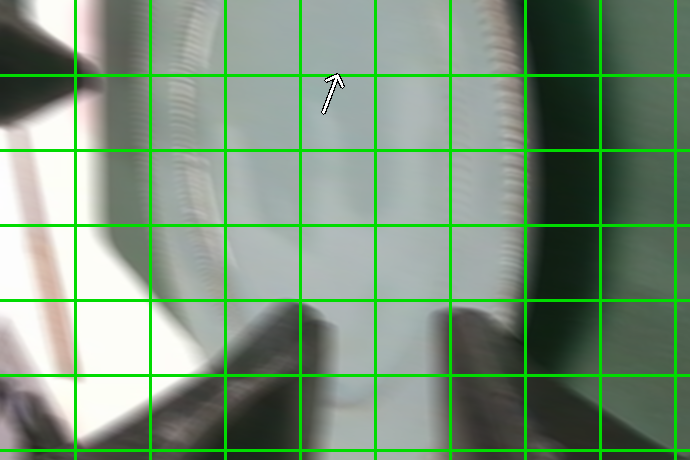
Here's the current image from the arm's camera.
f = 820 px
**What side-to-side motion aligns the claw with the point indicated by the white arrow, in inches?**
left by 0.6 inches

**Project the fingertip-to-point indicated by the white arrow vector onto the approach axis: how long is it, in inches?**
approximately 4.2 inches

